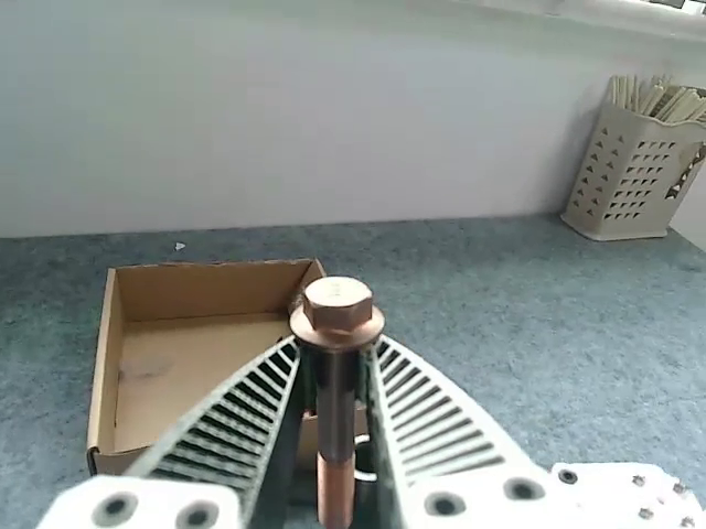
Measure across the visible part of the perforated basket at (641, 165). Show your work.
True size ~ 15.5 cm
Edge pixels: (613, 239), (658, 121)
Apparent size = sqrt((658 - 613)**2 + (239 - 121)**2) = 126 px
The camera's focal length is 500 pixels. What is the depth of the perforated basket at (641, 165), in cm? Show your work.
Distance = focal length * true size / apparent size = 500 * 15.5 / 126 = 61.5 cm
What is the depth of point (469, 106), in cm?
54.2
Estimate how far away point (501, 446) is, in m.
0.09
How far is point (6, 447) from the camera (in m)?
0.28
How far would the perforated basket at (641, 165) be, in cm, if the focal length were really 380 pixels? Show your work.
Distance = focal length * true size / apparent size = 380 * 15.5 / 126 = 46.7 cm
